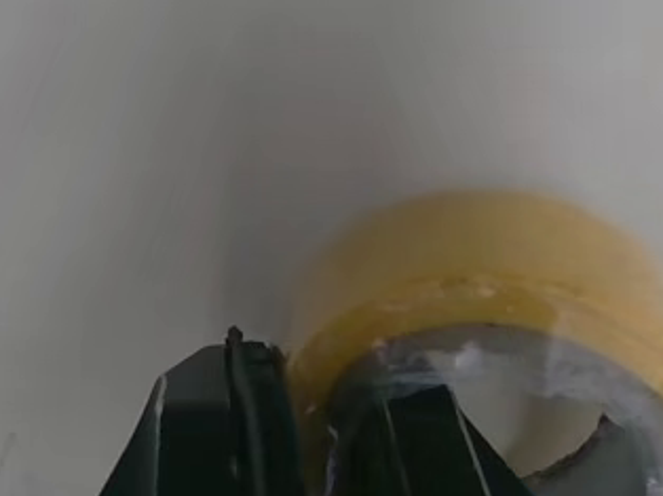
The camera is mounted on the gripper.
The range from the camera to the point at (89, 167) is 10.1 cm.
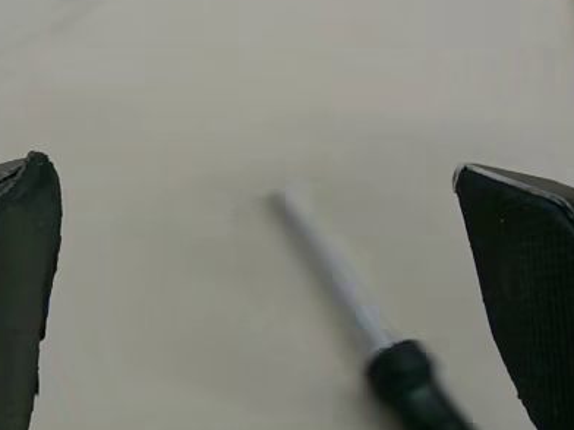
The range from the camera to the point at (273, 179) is 20.7 cm.
